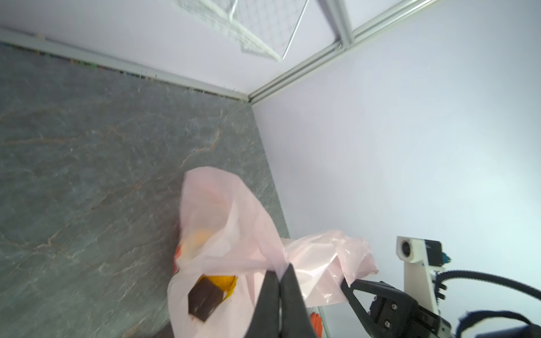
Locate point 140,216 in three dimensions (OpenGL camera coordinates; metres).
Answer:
(-0.227, -0.079, -0.343)

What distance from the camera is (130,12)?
315 millimetres

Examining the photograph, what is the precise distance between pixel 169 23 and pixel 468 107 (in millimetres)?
728

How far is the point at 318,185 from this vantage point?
0.706 metres

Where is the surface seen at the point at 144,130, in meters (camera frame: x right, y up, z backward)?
(-0.249, 0.072, -0.386)

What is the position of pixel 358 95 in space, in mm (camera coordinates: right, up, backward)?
(279, 219, -604)

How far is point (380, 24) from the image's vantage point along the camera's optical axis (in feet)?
1.749

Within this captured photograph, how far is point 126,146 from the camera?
351mm

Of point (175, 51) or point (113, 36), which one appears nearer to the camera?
point (113, 36)

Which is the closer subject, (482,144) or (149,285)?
(149,285)

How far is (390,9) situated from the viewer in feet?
1.688

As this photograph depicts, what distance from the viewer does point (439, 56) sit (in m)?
0.502

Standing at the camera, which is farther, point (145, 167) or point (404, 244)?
point (145, 167)

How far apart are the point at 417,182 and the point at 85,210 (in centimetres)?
76.4

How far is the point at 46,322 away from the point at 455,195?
846 mm

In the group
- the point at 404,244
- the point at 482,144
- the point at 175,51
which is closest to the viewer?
the point at 404,244

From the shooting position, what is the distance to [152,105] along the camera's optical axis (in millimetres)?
411

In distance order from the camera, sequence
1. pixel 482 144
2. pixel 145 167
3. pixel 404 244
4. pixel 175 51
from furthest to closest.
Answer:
pixel 482 144, pixel 175 51, pixel 145 167, pixel 404 244

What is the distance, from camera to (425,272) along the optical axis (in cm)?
21.9

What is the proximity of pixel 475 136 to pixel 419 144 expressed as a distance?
12.1 centimetres

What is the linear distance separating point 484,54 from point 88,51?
85.9cm

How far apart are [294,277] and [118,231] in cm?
34.4

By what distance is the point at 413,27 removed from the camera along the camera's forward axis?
0.516 m
